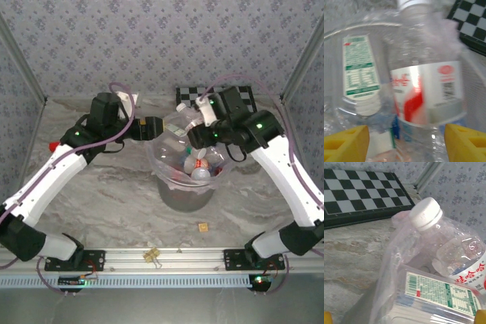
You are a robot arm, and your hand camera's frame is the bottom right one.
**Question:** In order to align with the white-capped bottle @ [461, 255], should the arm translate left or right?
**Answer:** Right

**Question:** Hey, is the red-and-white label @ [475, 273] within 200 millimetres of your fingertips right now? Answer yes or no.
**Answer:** Yes

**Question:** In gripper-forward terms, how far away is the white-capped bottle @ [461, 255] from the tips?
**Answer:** About 3 inches

